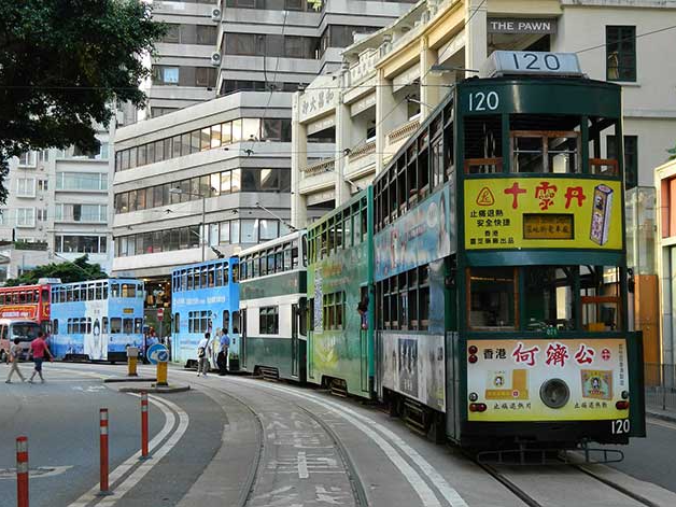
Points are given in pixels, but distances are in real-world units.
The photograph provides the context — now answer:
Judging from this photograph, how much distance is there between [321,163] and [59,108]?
102 ft

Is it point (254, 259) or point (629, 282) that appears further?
point (254, 259)

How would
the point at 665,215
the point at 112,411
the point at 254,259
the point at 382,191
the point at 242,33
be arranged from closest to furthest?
the point at 382,191
the point at 112,411
the point at 665,215
the point at 254,259
the point at 242,33

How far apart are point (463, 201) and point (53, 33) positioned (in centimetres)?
821

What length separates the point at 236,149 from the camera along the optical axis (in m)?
60.8

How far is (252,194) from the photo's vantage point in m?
60.1

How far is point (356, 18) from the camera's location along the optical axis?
66051 mm

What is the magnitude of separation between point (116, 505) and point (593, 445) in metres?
7.23

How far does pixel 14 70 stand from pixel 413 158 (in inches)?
313

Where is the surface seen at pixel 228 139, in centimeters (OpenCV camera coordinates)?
(-685, -716, 6137)

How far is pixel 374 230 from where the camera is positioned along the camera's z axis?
1796 cm

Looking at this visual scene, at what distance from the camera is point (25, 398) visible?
25013 mm

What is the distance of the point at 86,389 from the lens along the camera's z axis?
28577 mm

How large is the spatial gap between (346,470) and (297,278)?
15081 millimetres

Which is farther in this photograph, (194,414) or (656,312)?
(656,312)

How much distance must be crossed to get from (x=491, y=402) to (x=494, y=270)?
4.85 ft

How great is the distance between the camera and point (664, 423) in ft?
60.3

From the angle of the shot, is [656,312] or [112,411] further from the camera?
[656,312]

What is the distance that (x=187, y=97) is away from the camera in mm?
75366

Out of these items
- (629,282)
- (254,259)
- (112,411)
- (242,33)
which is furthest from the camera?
(242,33)

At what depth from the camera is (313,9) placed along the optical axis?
70.1 m

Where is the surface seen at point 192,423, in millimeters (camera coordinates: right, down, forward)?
(-2648, 3089, 17788)

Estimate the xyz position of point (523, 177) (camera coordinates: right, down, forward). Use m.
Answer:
(2.10, -0.86, 10.97)
